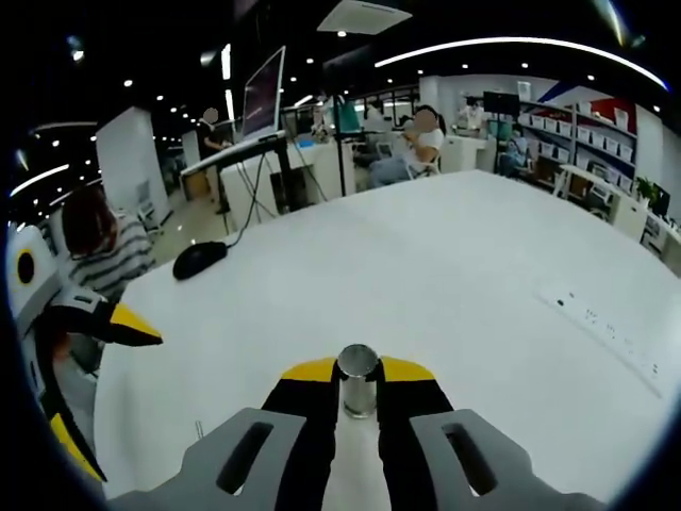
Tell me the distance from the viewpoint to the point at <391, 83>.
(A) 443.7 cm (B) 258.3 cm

A

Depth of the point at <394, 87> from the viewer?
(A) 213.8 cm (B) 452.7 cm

B

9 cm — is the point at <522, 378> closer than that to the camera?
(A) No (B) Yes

A

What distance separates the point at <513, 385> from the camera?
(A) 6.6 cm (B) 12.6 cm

B

